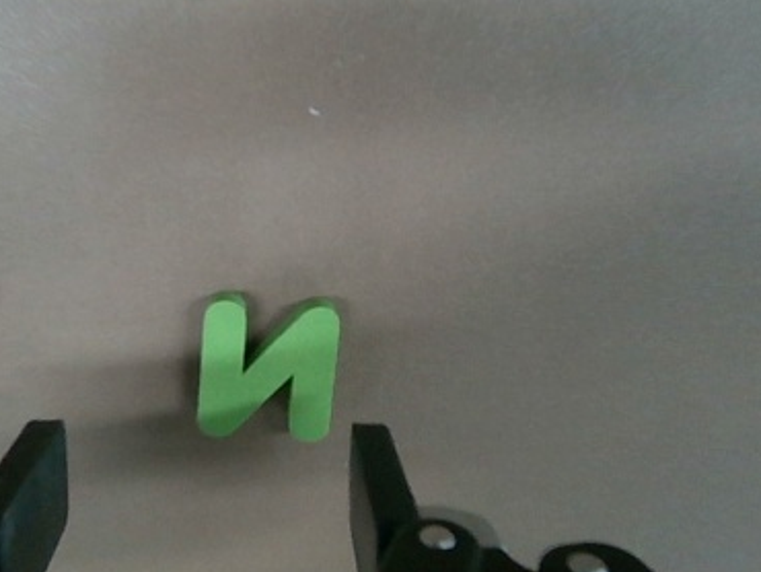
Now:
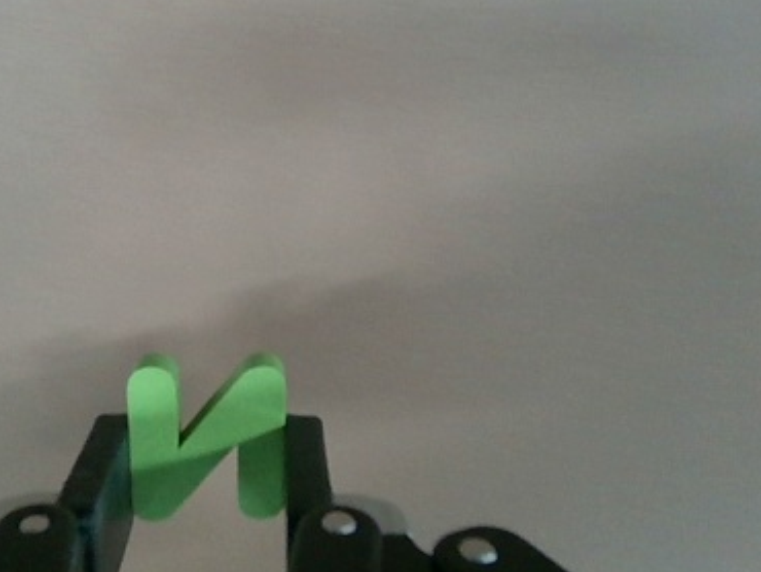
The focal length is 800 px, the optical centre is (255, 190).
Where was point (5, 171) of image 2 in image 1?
[350, 141]
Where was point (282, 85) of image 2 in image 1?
[668, 61]
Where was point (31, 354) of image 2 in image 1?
[354, 348]
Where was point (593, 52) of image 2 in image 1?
out of view
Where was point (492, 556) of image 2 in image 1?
on the gripper
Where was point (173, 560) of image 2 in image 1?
out of view
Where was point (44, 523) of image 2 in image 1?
on the gripper
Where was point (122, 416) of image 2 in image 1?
on the gripper
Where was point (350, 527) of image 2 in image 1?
on the gripper
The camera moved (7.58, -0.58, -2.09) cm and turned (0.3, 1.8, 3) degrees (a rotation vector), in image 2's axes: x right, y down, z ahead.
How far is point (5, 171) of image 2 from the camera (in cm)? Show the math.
Match in image 1: (350, 141)
Lens distortion: small
Corrected for the turn = (350, 141) rotated by (-0.3, -1.8, -3) degrees = (322, 141)
Parallax in x = 322 − 5 = 317 px
Pixels from centre = 322 − 255 = 67 px
Depth = (focal length × move right − pixels from centre × move ahead) / parallax = (800 × 7.58 − 67 × (-2.09)) / 317 = (6064 − (-140.03)) / 317 = 6204.03 / 317 = 19.6 cm
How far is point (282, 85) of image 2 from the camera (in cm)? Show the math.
Match in image 1: (668, 61)
Lens distortion: small
Corrected for the turn = (668, 61) rotated by (-0.3, -1.8, -3) degrees = (629, 47)
Parallax in x = 629 − 282 = 347 px
Pixels from centre = 629 − 255 = 374 px
Depth = (focal length × move right − pixels from centre × move ahead) / parallax = (800 × 7.58 − 374 × (-2.09)) / 347 = (6064 − (-781.66)) / 347 = 6845.66 / 347 = 19.7 cm
